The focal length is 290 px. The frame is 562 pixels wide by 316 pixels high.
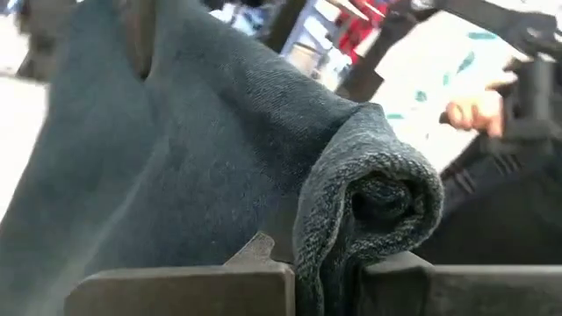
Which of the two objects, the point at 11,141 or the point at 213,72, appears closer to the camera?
the point at 213,72

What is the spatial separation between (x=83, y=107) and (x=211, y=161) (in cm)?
10.8

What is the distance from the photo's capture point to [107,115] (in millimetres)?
180

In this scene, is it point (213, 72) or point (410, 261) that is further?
point (213, 72)

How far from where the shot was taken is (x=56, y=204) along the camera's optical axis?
178mm

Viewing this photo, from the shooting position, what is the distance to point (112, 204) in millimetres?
170

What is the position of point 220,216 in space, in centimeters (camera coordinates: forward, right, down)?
(13.5, -3.0, 2.6)

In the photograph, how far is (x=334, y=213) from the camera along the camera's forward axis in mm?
68

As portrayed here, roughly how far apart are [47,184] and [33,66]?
449 millimetres

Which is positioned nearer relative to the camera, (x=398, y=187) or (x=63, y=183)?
(x=398, y=187)

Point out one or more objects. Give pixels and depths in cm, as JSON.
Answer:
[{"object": "cloth", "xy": [369, 193], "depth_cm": 7.2}]

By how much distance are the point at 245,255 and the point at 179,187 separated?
0.10 meters

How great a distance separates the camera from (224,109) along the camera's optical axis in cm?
14.3

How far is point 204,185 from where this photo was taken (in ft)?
0.46

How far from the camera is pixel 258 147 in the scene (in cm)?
13.1

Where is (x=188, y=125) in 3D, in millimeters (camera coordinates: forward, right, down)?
(154, -51, -20)

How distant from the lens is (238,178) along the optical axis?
0.441 ft

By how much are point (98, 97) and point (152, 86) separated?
0.133 ft
